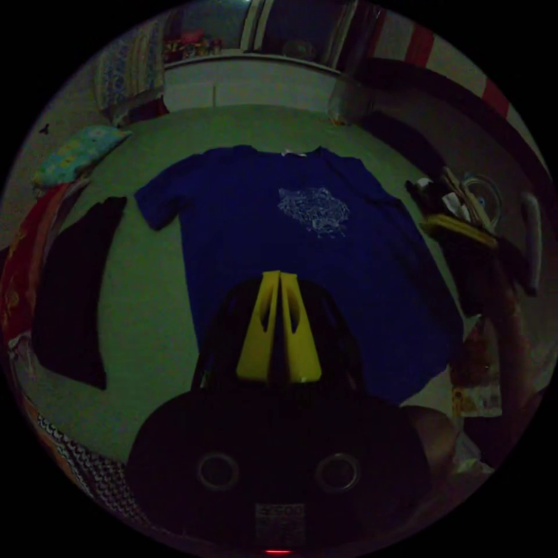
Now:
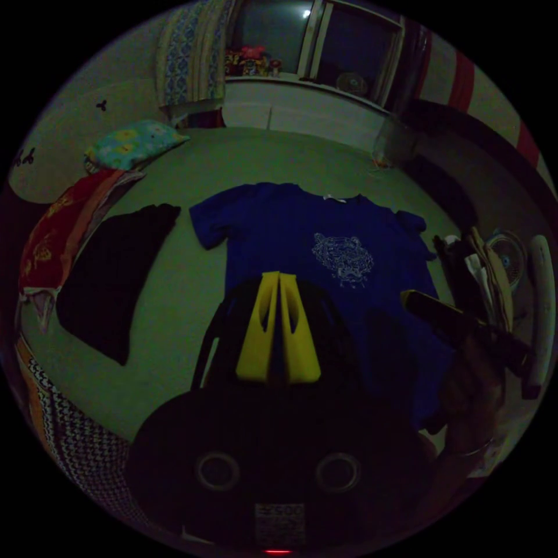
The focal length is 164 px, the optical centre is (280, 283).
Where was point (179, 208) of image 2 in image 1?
[125, 198]
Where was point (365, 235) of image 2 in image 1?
[333, 185]
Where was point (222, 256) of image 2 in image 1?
[176, 233]
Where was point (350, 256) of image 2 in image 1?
[322, 206]
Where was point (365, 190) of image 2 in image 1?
[325, 143]
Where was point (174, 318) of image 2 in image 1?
[137, 317]
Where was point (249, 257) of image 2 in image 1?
[206, 226]
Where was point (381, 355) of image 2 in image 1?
[378, 306]
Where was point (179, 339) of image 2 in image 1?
[148, 340]
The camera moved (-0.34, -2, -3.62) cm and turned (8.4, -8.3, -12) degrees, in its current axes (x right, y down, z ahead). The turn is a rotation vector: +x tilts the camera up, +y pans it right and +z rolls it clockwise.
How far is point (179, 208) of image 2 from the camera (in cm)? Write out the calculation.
In image 1: (125, 198)
Lens distortion: too large to triangulate
Estimated depth: about 29.7 cm
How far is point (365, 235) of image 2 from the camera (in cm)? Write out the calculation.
In image 1: (333, 185)
Lens distortion: too large to triangulate
Estimated depth: about 33.5 cm
